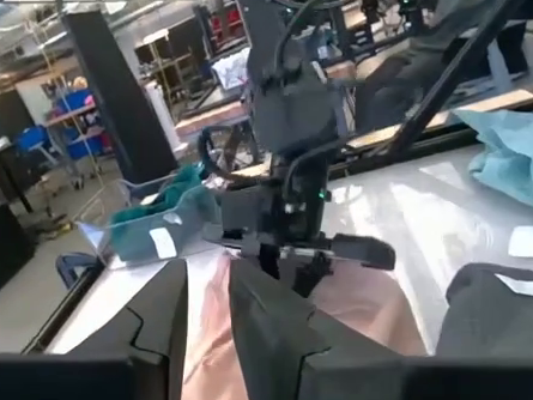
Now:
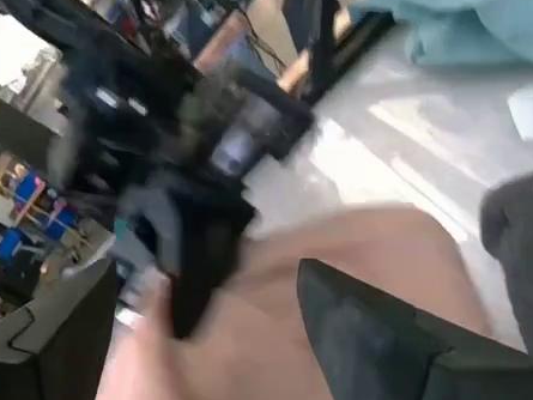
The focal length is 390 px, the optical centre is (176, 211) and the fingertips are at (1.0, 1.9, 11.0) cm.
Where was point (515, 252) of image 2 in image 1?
[463, 300]
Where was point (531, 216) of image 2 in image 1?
[484, 284]
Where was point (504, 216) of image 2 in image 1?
[469, 279]
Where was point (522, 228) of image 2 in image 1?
[476, 289]
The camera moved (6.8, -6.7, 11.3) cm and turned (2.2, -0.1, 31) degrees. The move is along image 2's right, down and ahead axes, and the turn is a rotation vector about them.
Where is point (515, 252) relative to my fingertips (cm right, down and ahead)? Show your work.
In image 1: (463, 300)
Lens distortion: small
With the camera's turn undone = (463, 300) rotated by (-2.2, 0.1, -31) degrees = (473, 153)
Shift in y = 153 - 252 = -99 px
Pixels from centre = 153 - 211 = -58 px
Depth = (focal length * move down - pixels from centre * move ahead) / shift = (390 * (-6.7) - (-58) * 11.3) / (-99) = (-2613 - (-655.4)) / (-99) = -1957.6 / (-99) = 19.8 cm
Right of the camera ~ 17.5 cm
Down from the camera ~ 2.1 cm
Offset = (right, down, depth) - fingertips = (17.5, 2.1, 19.8) - (1.0, 1.9, 11.0) = (16.5, 0.2, 8.8) cm
Would closing now pinch that exact spot? no
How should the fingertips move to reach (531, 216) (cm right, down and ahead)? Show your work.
In image 1: (484, 284)
Lens distortion: small
With the camera's turn undone = (484, 284) rotated by (-2.2, 0.1, -31) degrees = (482, 129)
Shift in y = 129 - 216 = -87 px
Pixels from centre = 129 - 211 = -82 px
Depth = (focal length * move down - pixels from centre * move ahead) / shift = (390 * (-6.7) - (-82) * 11.3) / (-87) = (-2613 - (-926.6)) / (-87) = -1686.4 / (-87) = 19.4 cm
Right of the camera ~ 18.0 cm
Down from the camera ~ 0.3 cm
Offset = (right, down, depth) - fingertips = (18.0, 0.3, 19.4) - (1.0, 1.9, 11.0) = (17.0, -1.6, 8.4) cm
Would closing now pinch that exact spot? no
